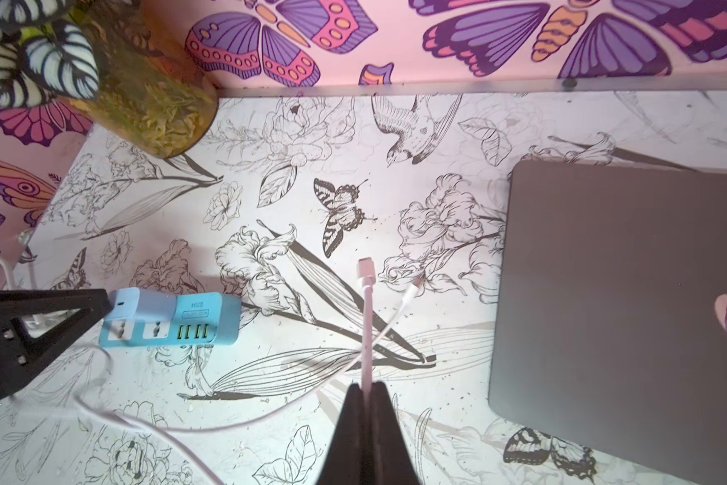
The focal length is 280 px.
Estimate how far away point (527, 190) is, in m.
0.263
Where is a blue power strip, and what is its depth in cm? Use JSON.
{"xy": [204, 322], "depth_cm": 28.8}
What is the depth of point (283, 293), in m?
0.309
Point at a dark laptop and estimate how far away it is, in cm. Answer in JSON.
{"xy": [632, 356], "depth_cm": 20.5}
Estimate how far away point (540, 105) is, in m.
0.302
